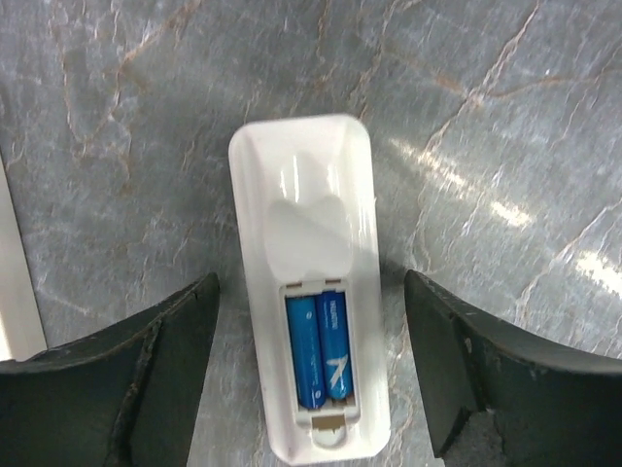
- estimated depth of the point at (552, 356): 0.071 metres
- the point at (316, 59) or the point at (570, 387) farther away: the point at (316, 59)
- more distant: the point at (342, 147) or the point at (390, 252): the point at (390, 252)
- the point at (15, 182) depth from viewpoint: 0.143 metres
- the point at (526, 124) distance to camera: 0.144 metres
